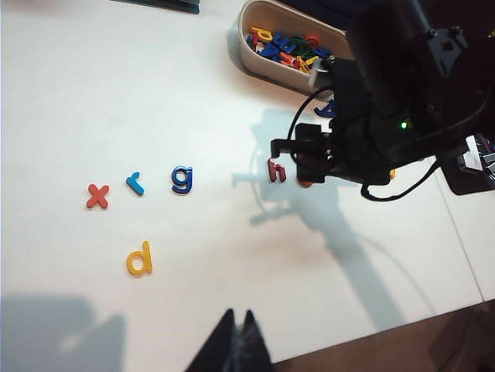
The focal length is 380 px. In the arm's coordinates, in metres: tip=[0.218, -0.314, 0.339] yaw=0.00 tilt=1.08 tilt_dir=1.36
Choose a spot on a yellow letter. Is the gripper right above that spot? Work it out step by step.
Yellow letter: at (140, 259)
Going straight down, the gripper lands: below the image
Offset right in the image ≈ -0.013 m
Offset up in the image ≈ 0.101 m
Image right, in the arm's axes = (cos(yaw), sin(yaw)) = (cos(0.00), sin(0.00)) = (1.000, 0.000)
Image up, in the arm's axes = (-sin(yaw), cos(yaw)) = (0.000, 1.000)
Move = offset right * image right + offset up * image up = -0.013 * (1.000, 0.000) + 0.101 * (0.000, 1.000) = (-0.013, 0.101) m
Target = tip + move = (0.218, -0.314) + (-0.013, 0.101) = (0.205, -0.213) m
Length of the move = sqrt((-0.013)^2 + 0.101^2) = 0.102 m
Lined up (within 0.02 m)? 0.102 >= 0.02, so no
